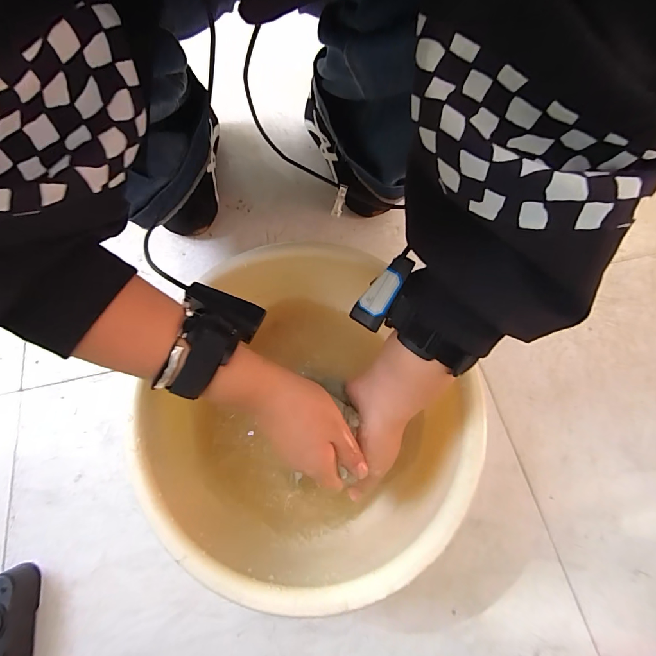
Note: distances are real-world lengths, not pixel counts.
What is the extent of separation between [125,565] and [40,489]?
138mm

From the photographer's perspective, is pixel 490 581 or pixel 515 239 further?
pixel 490 581

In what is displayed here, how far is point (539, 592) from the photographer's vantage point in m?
0.405

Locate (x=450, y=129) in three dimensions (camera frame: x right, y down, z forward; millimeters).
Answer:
(62, -103, 184)

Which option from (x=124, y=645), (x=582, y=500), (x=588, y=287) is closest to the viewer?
(x=588, y=287)

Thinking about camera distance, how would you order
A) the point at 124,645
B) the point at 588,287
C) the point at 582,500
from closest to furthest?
the point at 588,287 < the point at 124,645 < the point at 582,500

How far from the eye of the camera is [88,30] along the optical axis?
17.1 cm

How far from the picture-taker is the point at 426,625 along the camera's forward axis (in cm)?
39.6

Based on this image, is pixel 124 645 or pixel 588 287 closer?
pixel 588 287

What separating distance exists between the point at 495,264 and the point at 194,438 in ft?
1.154

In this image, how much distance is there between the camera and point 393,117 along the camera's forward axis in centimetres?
37.6

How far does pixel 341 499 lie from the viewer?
0.410 metres

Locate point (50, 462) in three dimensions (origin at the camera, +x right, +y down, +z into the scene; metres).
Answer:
(-0.341, 0.162, 0.430)

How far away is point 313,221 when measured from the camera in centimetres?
54.6

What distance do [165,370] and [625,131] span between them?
0.293 m

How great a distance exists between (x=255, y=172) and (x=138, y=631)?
0.604 metres

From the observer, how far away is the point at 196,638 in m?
0.381

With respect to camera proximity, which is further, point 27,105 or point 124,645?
point 124,645

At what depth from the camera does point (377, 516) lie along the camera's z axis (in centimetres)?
39.4

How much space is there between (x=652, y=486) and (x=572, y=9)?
1.609 feet

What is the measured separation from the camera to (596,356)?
0.484 metres

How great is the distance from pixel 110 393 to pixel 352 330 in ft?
1.066

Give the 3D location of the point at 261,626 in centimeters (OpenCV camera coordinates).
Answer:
(-7.0, 30.3, 38.7)
